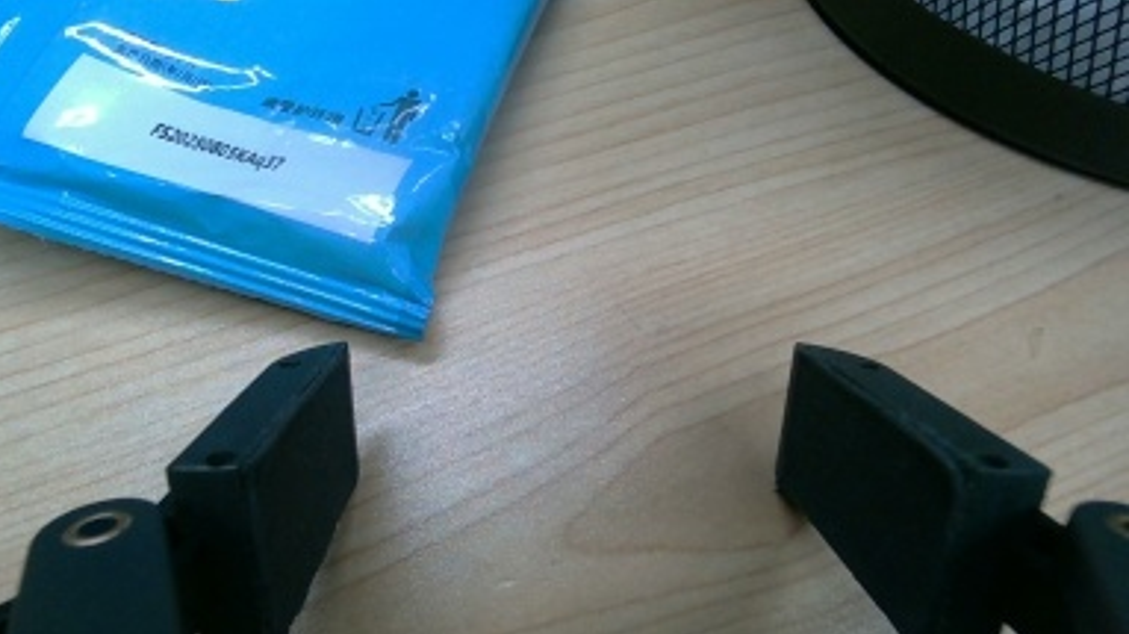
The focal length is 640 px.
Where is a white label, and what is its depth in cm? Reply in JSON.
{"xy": [110, 119], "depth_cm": 11.7}
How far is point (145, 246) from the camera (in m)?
0.117
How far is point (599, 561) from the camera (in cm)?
10.5
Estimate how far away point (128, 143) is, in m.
0.115
